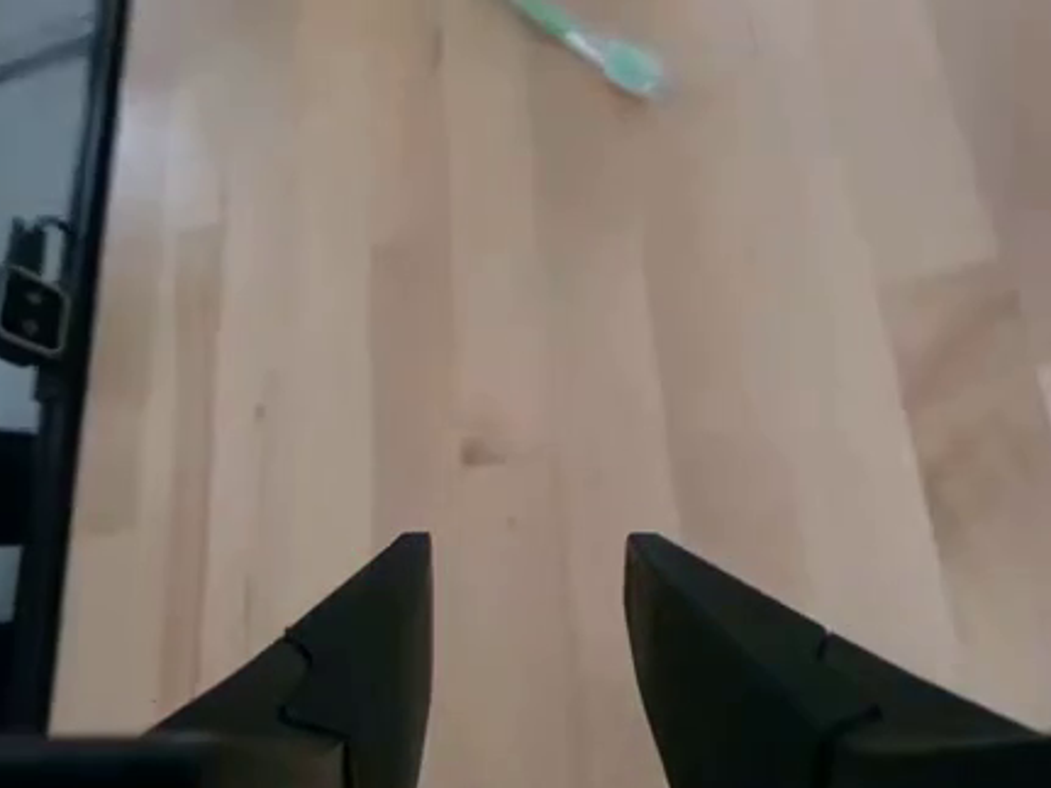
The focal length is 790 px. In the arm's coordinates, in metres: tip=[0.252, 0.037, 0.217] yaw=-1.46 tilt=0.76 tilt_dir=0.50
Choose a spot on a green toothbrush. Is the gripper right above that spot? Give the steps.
Green toothbrush: at (627, 64)
Where the gripper would land: (691, 659)
Error right in the image ≈ -0.004 m
Error up in the image ≈ 0.286 m
Image right, in the arm's axes = (cos(yaw), sin(yaw)) = (cos(-1.46), sin(-1.46)) = (0.111, -0.994)
Image up, in the arm's axes = (-sin(yaw), cos(yaw)) = (0.994, 0.111)
Move = error right · image right + error up · image up = -0.004 · (0.111, -0.994) + 0.286 · (0.994, 0.111) = (0.284, 0.036) m
Target = tip + move = (0.252, 0.037) + (0.284, 0.036) = (0.536, 0.073) m
Length of the move = √(0.284² + 0.036²) = 0.286 m
Lined up (within 0.02 m)? 0.286 ≥ 0.02, so no
